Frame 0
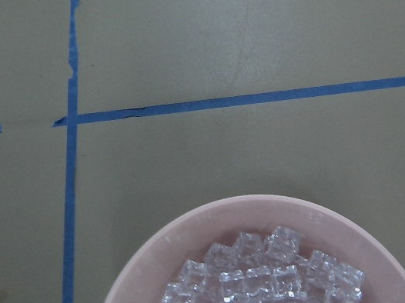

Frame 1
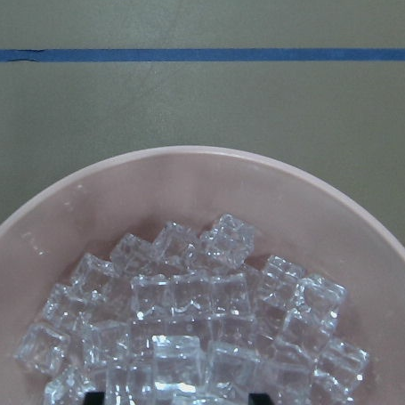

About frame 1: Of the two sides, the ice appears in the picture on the left.
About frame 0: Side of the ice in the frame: right.
